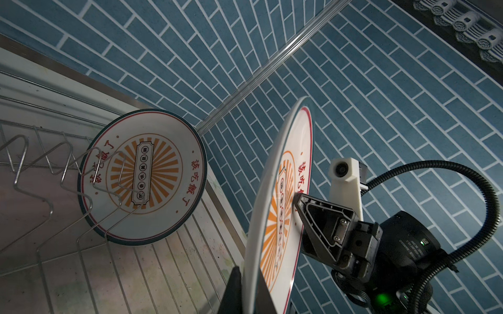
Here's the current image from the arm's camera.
If the camera rolled a full turn around its lens axis, which side of the image would the dish rack seen at (67, 272) be on, left or right?
Left
Ignoring the half of the frame that the part of the dish rack seen at (67, 272) is in, which half remains to look at, left or right?
Right
With sorted(objs, key=lambda o: o.x), would the plate seen at (159, 143) appear before or after a detection at the image's centre column?
Before
